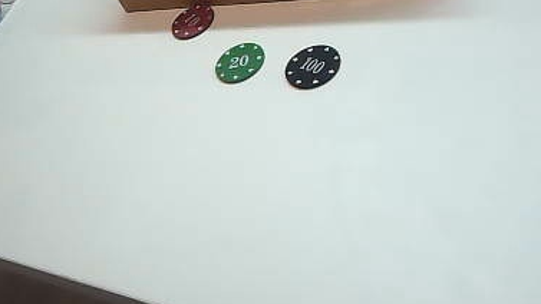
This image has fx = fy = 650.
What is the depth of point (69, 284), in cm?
41.3
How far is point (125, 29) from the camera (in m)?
0.578
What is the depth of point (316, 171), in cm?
38.1
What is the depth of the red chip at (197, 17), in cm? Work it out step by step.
True size ≈ 3.7 cm
Opposite edges: (174, 33), (211, 9)
Apparent size = √((211 - 174)² + (33 - 9)²) = 44 px
Distance = focal length × true size / apparent size = 650 × 3.7 / 44 = 54.7 cm
